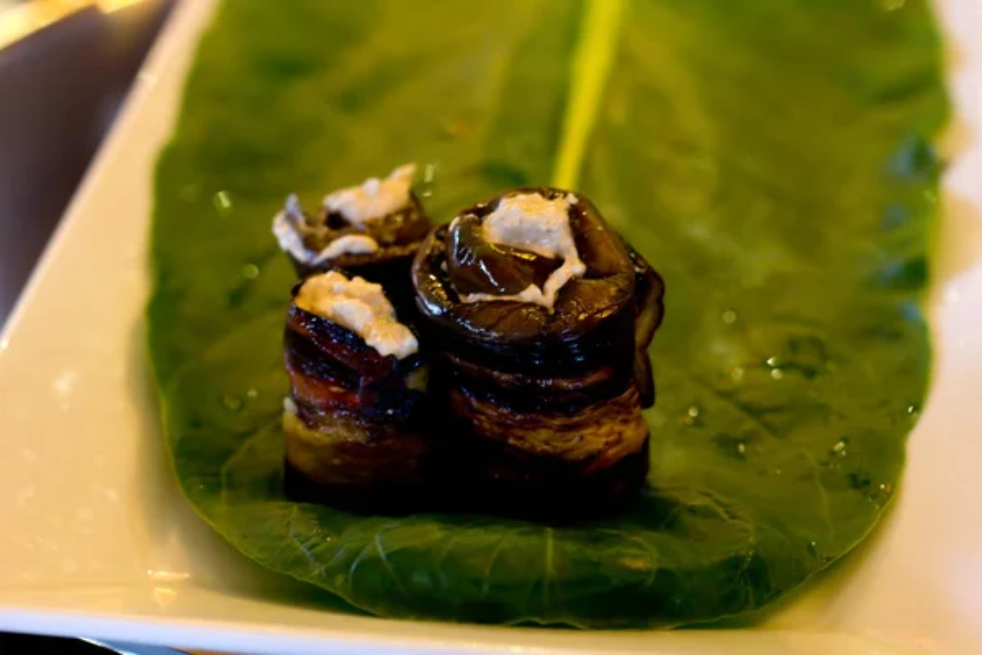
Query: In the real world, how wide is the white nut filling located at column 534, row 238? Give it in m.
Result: 0.017 meters
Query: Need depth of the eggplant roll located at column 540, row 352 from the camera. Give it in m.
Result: 0.215 meters
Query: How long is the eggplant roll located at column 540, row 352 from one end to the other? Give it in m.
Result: 0.050 meters
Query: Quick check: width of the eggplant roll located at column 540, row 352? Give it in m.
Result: 0.034 meters
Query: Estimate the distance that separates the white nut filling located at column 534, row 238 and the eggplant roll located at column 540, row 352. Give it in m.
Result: 0.019 meters
